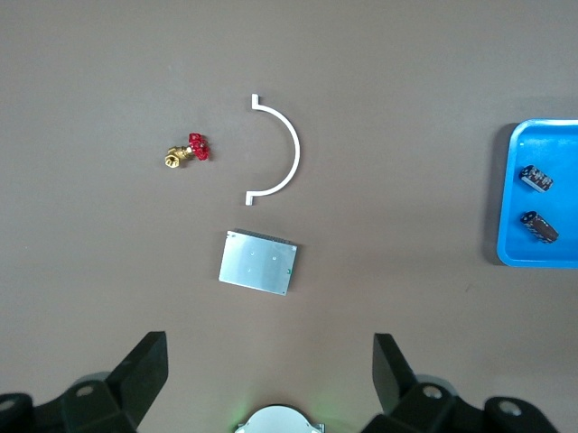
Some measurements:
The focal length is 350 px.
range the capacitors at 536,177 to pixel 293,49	48.4 cm.
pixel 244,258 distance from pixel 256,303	11.1 cm.
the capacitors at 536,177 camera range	61.1 cm.
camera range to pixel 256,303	70.0 cm.
